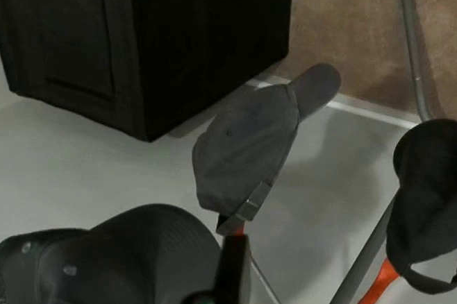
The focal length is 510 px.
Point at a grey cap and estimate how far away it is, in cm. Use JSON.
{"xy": [244, 144], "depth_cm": 61.0}
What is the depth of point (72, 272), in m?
0.374
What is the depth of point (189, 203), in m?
1.238
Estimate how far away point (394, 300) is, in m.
1.040
